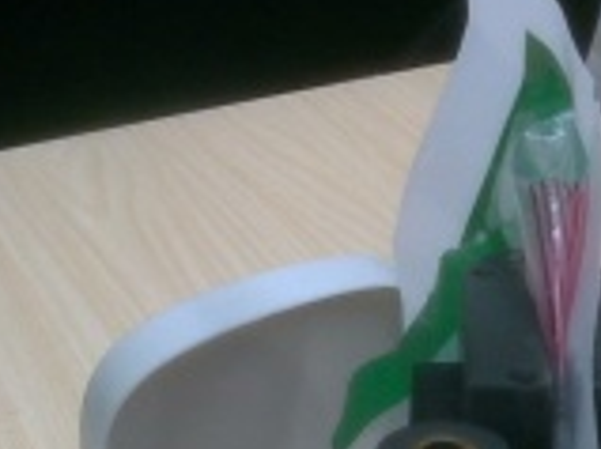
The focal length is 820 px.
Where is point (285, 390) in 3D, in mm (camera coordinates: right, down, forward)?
(-2, 33, 164)

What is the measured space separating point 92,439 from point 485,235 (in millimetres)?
79

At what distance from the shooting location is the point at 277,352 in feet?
0.51

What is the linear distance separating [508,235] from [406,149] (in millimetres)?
428

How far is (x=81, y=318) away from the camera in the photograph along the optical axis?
400mm

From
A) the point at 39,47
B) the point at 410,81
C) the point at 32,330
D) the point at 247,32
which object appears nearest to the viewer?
the point at 32,330

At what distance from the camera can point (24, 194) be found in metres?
0.47

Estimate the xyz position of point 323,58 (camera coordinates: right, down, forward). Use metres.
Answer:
(0.031, -0.198, 1.003)

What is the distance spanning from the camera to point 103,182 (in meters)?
0.49

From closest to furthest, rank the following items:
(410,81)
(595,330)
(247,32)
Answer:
(595,330) → (410,81) → (247,32)

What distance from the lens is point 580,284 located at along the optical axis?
88mm

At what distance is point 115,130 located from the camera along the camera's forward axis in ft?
1.74

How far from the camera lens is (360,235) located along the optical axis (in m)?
0.46

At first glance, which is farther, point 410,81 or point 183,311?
point 410,81

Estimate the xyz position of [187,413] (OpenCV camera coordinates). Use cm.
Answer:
(-2.0, 3.4, 15.3)

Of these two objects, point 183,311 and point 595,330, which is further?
point 183,311

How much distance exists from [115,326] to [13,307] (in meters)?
0.05

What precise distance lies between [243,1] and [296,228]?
1.668 feet

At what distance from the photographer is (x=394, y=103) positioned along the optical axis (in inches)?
22.70

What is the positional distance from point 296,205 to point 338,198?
0.03 metres

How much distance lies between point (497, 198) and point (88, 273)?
0.34 m

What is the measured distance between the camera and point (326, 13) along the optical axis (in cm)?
97.1

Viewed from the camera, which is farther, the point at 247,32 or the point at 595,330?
the point at 247,32
